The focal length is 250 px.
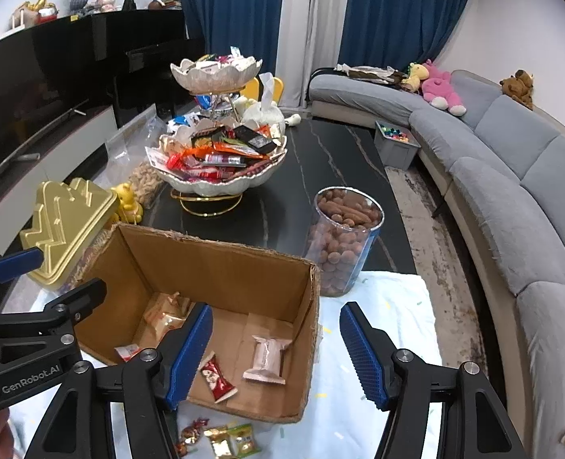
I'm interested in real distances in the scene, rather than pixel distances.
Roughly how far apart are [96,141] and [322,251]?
1551 millimetres

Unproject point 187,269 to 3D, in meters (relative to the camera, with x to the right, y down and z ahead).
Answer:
(-0.112, 0.047, 0.276)

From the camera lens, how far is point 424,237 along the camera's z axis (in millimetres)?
1067

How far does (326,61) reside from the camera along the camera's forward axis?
78.45 inches

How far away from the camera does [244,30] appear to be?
5.713 ft

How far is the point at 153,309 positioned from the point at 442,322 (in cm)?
94.0

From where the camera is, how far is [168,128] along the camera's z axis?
630mm

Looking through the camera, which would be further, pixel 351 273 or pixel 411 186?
pixel 411 186

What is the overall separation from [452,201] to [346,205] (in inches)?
38.44

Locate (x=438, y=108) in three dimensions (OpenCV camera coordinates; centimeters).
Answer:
(125.3, -98.1, 153.3)

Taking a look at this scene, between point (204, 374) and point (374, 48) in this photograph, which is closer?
point (204, 374)

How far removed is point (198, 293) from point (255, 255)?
0.129 metres

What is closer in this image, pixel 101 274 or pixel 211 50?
pixel 101 274

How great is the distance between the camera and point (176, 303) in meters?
0.308

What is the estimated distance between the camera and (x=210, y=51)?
1.902 meters

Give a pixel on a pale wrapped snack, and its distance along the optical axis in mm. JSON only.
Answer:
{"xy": [268, 358], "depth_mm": 262}

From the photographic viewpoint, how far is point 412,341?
1.037ft

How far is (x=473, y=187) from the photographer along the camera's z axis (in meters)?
0.781
